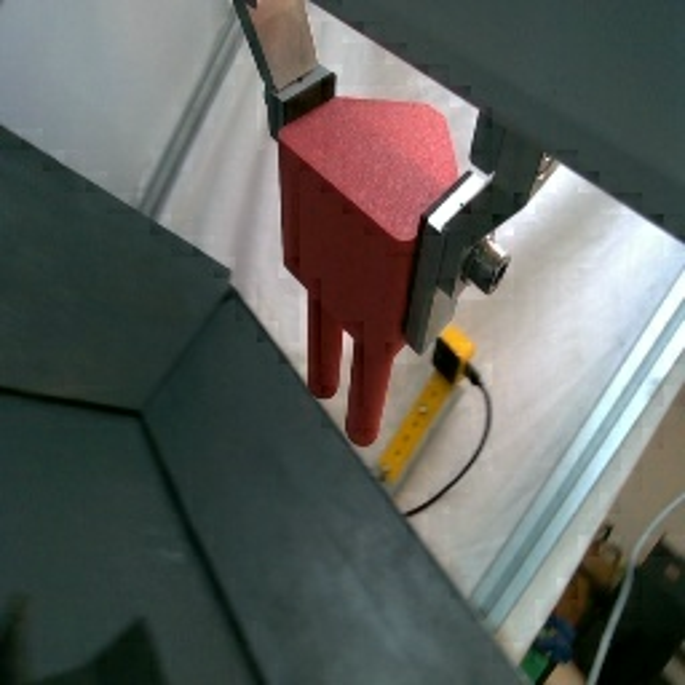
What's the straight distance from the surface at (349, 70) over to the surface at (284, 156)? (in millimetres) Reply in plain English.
Approximately 760 mm.
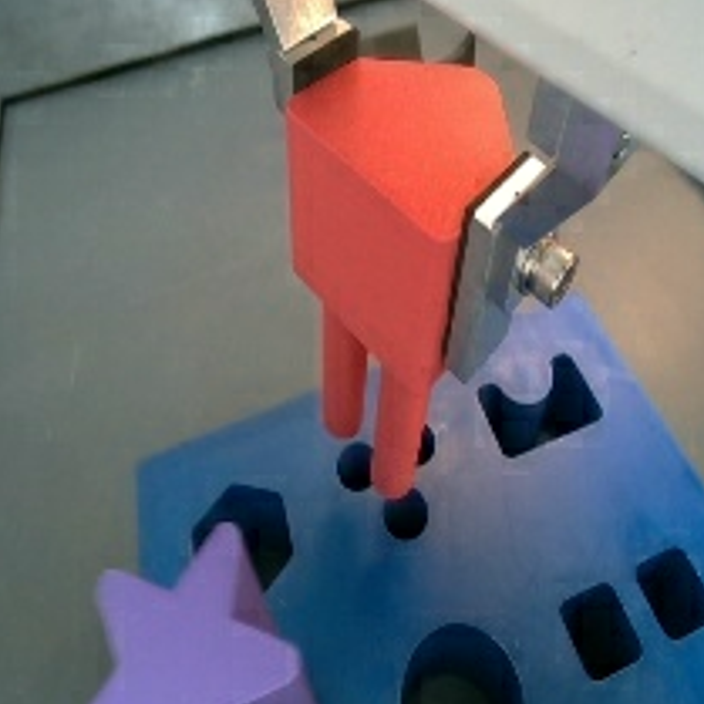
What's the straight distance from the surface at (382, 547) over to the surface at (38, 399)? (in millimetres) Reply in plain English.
Approximately 240 mm.
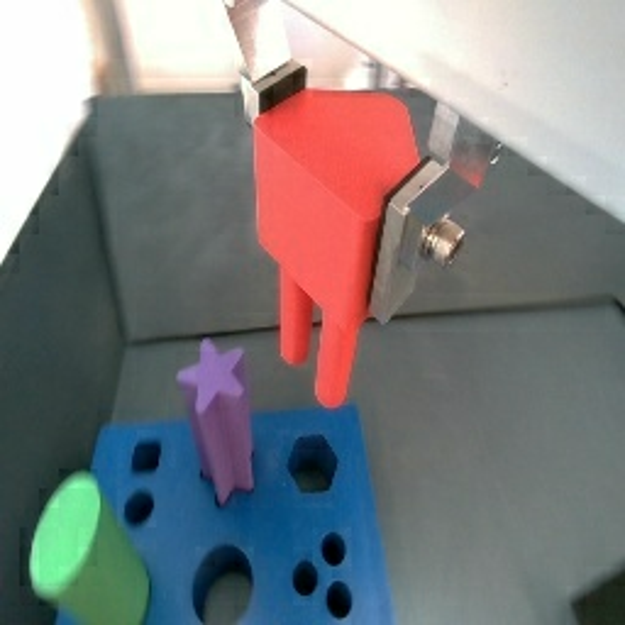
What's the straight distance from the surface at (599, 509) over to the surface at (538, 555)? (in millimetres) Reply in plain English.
Approximately 80 mm.
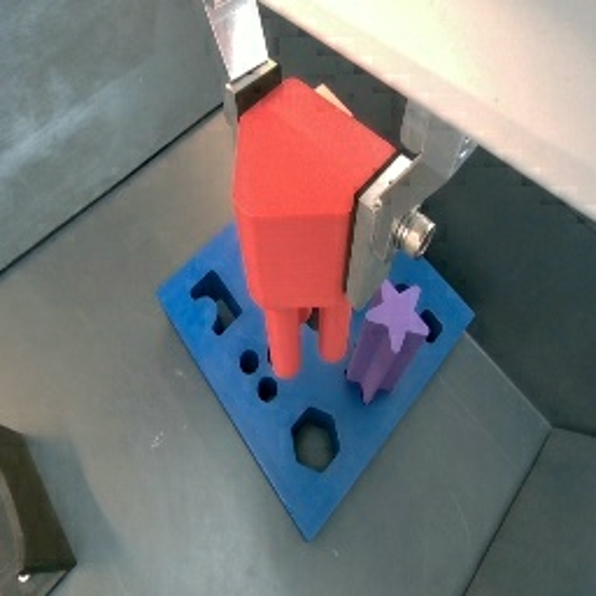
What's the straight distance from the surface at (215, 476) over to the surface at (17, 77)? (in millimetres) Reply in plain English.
Approximately 405 mm.
